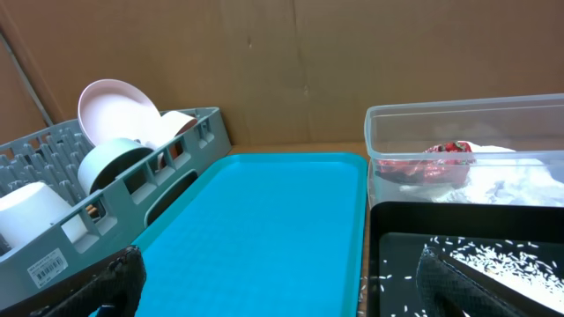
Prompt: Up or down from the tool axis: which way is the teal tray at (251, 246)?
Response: down

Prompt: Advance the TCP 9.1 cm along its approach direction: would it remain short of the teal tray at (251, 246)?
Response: Yes

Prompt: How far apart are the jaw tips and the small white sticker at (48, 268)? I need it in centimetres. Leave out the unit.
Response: 32.1

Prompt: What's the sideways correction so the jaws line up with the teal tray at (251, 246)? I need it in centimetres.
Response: left by 3.8

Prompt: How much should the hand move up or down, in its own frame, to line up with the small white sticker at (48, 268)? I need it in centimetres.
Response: down by 15.5

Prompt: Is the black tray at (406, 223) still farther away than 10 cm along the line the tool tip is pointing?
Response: Yes

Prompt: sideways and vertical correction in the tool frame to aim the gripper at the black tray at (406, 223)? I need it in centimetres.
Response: right by 15.3 / down by 14.5

